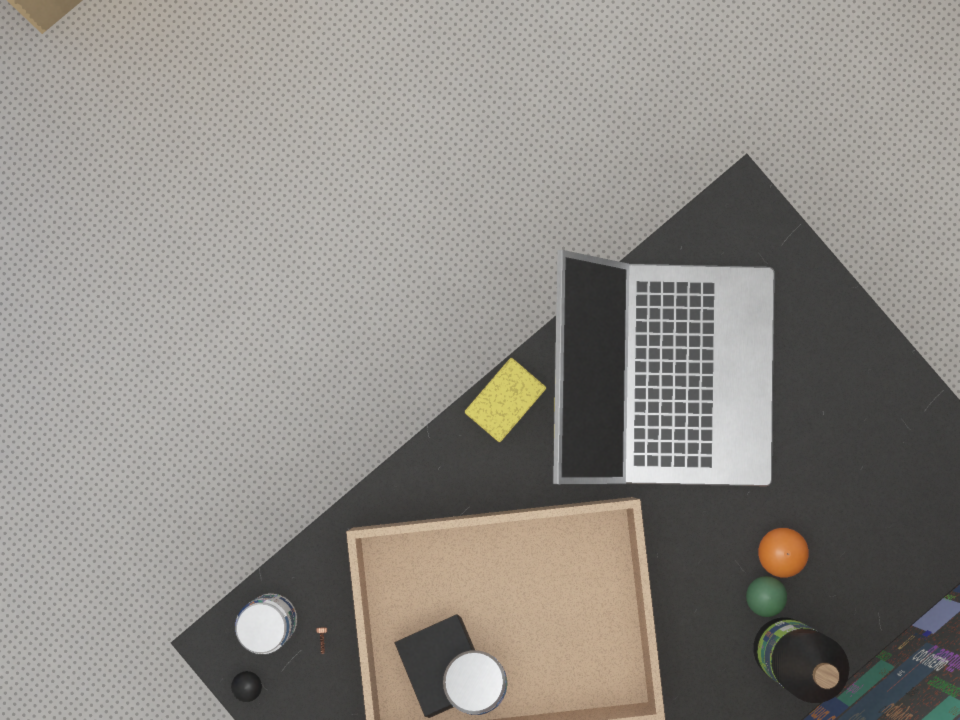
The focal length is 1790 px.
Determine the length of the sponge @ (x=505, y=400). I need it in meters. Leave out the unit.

0.10

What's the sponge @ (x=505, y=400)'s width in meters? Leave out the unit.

0.06

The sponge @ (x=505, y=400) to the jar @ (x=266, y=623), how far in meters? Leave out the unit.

0.45

